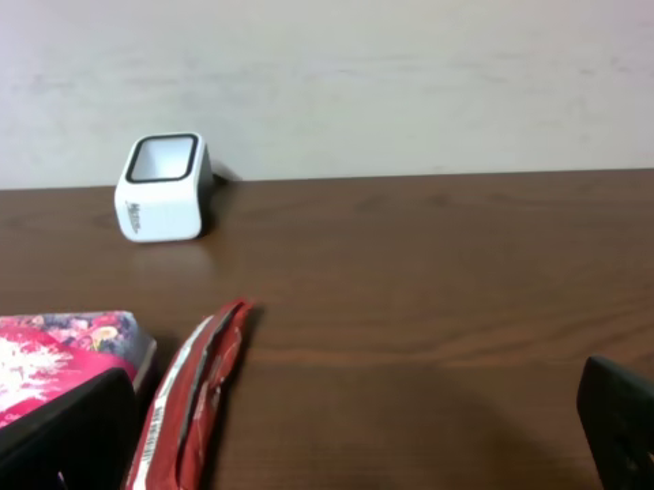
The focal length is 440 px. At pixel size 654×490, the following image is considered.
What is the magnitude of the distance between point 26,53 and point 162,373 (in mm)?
471

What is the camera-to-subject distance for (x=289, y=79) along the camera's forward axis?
0.546m

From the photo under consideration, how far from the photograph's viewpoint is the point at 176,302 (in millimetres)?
399

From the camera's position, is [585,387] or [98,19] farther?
[98,19]

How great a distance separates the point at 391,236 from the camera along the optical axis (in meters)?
0.467

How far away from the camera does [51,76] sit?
0.565 metres

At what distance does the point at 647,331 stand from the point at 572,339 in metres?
0.058

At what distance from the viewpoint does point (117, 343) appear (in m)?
0.281

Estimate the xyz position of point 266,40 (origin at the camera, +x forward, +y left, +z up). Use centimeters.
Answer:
(52.4, 7.1, 24.3)

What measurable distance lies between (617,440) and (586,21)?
0.557 metres

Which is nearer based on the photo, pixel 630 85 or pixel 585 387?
pixel 585 387

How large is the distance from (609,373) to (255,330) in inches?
11.84

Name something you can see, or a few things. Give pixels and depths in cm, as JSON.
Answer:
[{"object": "pale wall", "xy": [462, 82], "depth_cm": 53.1}, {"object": "bar", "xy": [195, 395], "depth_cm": 26.8}]

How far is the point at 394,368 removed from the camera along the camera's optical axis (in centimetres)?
30.9

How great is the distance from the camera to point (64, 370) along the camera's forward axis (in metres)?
0.256

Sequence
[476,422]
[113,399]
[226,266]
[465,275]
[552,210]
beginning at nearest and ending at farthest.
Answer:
[113,399]
[476,422]
[465,275]
[226,266]
[552,210]

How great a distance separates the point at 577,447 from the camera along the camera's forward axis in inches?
9.66

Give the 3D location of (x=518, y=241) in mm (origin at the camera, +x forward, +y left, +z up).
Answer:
(439, -195, 3)
